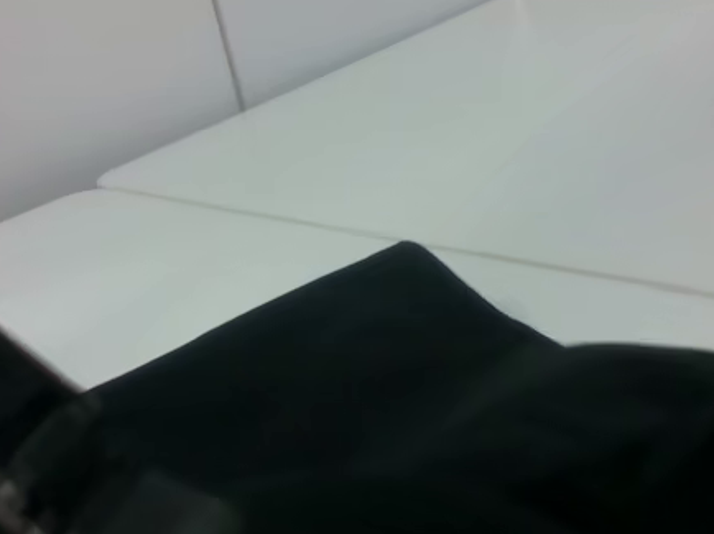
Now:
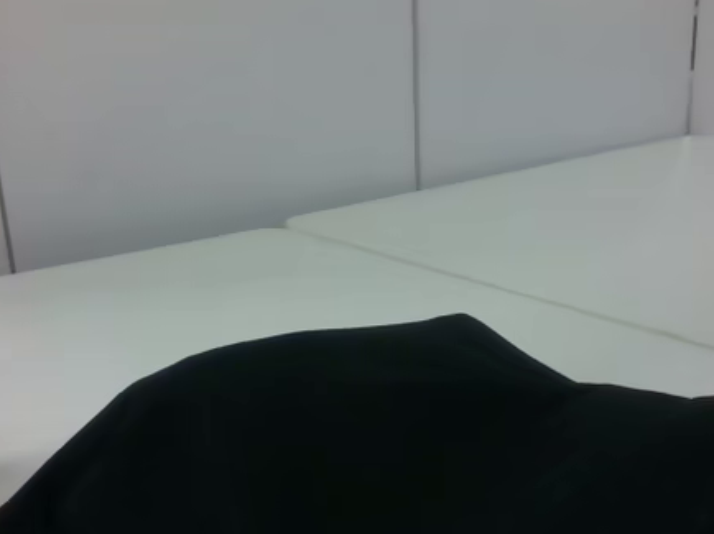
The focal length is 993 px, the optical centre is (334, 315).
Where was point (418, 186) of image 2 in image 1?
[241, 107]
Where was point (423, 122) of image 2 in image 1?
[232, 35]
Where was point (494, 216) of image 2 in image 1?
[319, 131]
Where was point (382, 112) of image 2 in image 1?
[183, 34]
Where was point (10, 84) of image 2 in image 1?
out of view
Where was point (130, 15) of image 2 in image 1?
out of view
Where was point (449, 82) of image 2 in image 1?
out of view
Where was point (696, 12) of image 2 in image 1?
out of view
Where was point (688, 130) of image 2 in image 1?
out of view
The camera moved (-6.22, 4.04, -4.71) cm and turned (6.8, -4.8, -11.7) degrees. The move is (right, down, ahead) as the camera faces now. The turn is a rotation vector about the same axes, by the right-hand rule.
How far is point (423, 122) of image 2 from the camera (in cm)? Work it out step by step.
Match in image 1: (232, 35)
Lens distortion: small
Corrected for the turn = (232, 35) rotated by (-6.8, 4.8, 11.7) degrees = (362, 153)
Shift in x = 362 − 423 = -61 px
Pixels from centre = 362 − 334 = 28 px
Depth = (focal length × move right − pixels from centre × move ahead) ÷ shift = (993 × (-6.22) − 28 × (-4.71)) ÷ (-61) = (-6176.46 − (-131.88)) ÷ (-61) = -6044.58 ÷ (-61) = 99.1 cm
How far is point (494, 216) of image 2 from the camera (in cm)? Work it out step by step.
Match in image 1: (319, 131)
Lens distortion: small
Corrected for the turn = (319, 131) rotated by (-6.8, 4.8, 11.7) degrees = (427, 259)
Shift in x = 427 − 494 = -67 px
Pixels from centre = 427 − 334 = 93 px
Depth = (focal length × move right − pixels from centre × move ahead) ÷ shift = (993 × (-6.22) − 93 × (-4.71)) ÷ (-67) = (-6176.46 − (-438.03)) ÷ (-67) = -5738.43 ÷ (-67) = 85.6 cm
